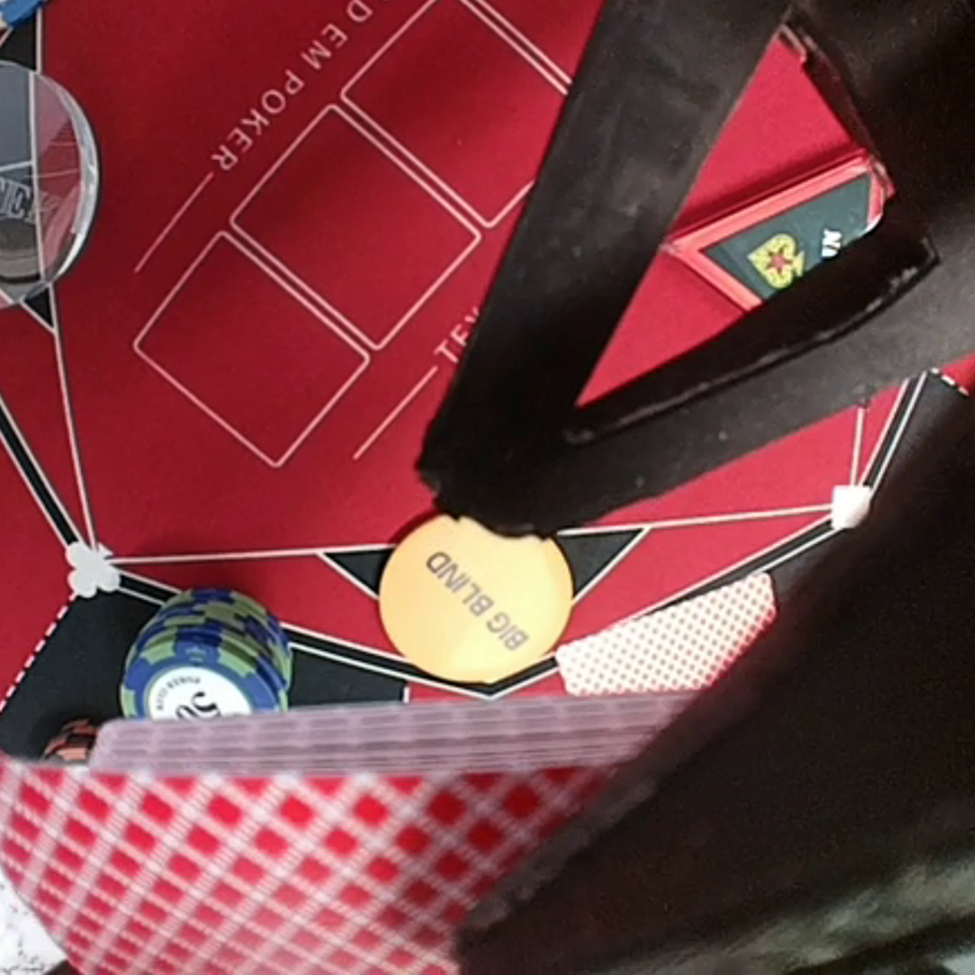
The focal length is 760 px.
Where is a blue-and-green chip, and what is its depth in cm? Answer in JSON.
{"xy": [205, 657], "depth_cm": 16.0}
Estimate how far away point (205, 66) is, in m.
0.15
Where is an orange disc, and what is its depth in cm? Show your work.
Pixel: (472, 600)
Edges: (380, 581), (565, 626)
Span in pixels = √((565 - 380)² + (626 - 581)²) = 190 px
Physical span ≈ 4.9 cm
Distance from the camera = focal length × physical span / span in pixels = 760 × 4.9 / 190 = 19.6 cm
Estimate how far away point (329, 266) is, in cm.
16.4
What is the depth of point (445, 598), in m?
0.19
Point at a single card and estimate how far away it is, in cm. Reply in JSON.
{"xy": [666, 650], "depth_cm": 20.2}
